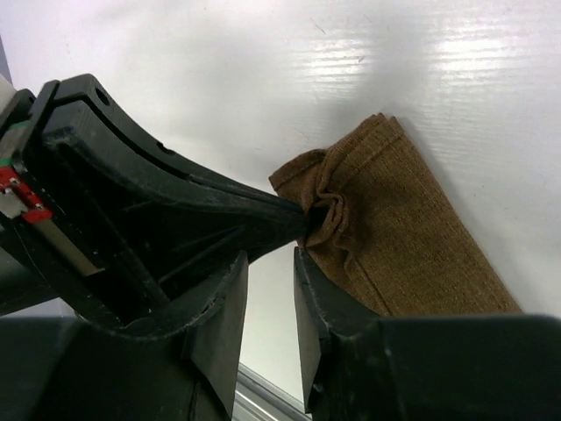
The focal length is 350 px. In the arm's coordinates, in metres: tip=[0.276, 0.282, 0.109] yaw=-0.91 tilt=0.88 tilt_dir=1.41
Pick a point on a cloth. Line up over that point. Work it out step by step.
Cloth: pixel (387, 236)
Going straight down, the gripper lands at: (326, 231)
Error right in the image ≈ 0.022 m
Error up in the image ≈ -0.006 m
Image right, in the arm's axes = (cos(yaw), sin(yaw)) = (cos(-0.91), sin(-0.91)) = (0.614, -0.790)
Image up, in the arm's axes = (-sin(yaw), cos(yaw)) = (0.790, 0.614)
Move = error right × image right + error up × image up = 0.022 × (0.614, -0.790) + (-0.006) × (0.790, 0.614) = (0.009, -0.021) m
New position = tip + move = (0.276, 0.282) + (0.009, -0.021) = (0.285, 0.261) m
Length of the move = √(0.009² + (-0.021)²) = 0.023 m
Lined up before the move (within 0.02 m)? 0.023 ≥ 0.02, so no
